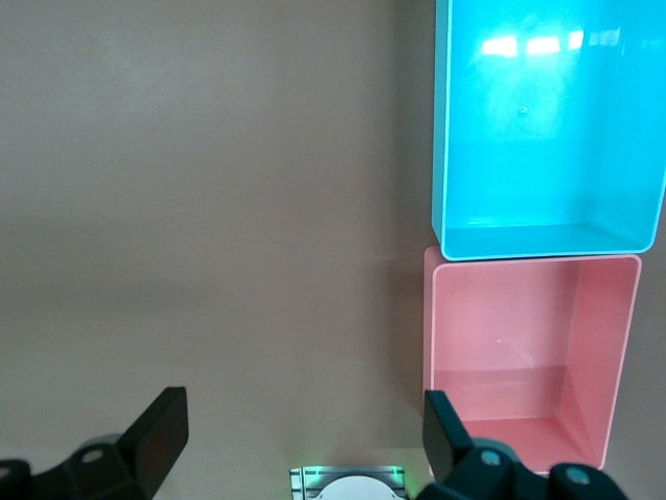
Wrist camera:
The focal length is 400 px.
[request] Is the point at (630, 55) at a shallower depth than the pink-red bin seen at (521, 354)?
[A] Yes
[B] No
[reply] [A] Yes
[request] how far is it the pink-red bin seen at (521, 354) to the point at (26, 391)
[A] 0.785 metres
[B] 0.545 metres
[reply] [A] 0.785 metres
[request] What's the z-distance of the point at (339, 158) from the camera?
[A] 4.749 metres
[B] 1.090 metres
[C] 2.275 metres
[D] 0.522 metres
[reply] [D] 0.522 metres
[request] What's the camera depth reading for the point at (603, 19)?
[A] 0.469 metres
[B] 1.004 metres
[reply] [A] 0.469 metres
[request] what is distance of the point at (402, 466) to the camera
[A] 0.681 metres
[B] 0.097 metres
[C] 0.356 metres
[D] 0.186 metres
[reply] [A] 0.681 metres
